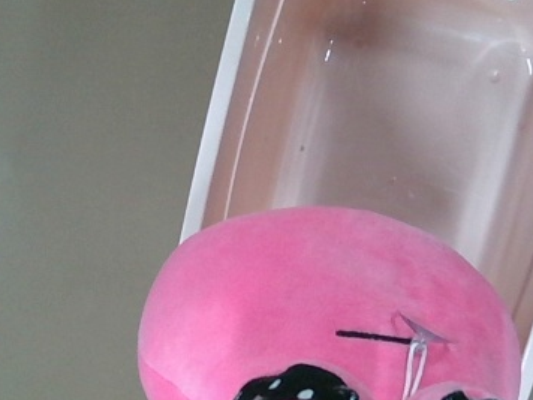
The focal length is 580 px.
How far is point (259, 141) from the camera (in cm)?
42.6
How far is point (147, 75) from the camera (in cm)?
49.6
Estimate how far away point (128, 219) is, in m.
0.52
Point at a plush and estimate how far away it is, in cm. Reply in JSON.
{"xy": [336, 324], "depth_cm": 19.9}
